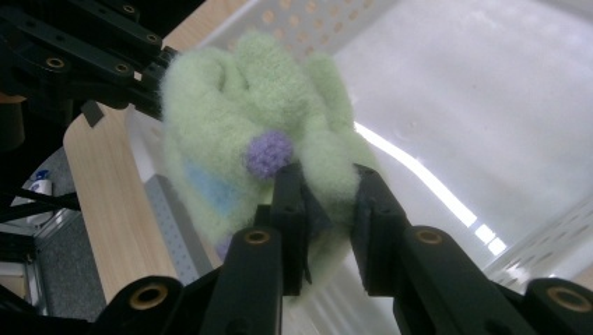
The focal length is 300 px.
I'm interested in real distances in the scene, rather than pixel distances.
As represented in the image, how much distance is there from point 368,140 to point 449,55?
0.086 m

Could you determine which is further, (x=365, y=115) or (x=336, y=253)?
(x=365, y=115)

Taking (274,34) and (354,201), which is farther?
(274,34)

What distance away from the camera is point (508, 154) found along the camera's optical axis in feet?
0.596

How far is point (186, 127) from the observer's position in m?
0.089

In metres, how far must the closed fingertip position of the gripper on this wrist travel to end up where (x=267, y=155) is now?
0.032

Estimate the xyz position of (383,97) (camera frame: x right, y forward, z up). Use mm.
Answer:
(66, 226, 53)

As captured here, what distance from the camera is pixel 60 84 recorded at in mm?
122

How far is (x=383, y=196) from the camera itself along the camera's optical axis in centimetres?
7.7

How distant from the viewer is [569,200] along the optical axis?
16.2 cm

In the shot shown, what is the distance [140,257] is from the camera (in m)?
0.254

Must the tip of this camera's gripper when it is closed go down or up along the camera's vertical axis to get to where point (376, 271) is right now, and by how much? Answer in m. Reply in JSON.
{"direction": "down", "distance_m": 0.017}

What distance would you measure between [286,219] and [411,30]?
0.748 ft

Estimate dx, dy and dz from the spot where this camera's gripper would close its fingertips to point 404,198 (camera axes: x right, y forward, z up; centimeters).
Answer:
(6.2, 8.3, -1.1)

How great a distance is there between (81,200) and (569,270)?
1.214 feet

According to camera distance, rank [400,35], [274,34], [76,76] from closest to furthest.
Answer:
[76,76] → [274,34] → [400,35]

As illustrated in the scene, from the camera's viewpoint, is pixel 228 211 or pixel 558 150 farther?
pixel 558 150

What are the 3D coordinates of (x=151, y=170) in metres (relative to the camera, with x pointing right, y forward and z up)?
(-0.080, 0.170, -0.001)

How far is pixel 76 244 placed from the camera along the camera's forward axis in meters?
1.215

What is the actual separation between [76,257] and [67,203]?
22.0 cm

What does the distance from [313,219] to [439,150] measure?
0.486ft

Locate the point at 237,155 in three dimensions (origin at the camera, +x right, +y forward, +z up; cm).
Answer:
(-1.7, 8.7, 0.4)

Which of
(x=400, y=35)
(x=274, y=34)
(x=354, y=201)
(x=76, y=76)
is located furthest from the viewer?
(x=400, y=35)

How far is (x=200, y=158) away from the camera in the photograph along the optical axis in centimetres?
8.9

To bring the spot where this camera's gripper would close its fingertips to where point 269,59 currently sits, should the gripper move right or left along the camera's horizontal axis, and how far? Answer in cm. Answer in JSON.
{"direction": "left", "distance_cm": 1.7}

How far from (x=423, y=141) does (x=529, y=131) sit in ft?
0.196

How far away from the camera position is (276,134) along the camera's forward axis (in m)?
0.090
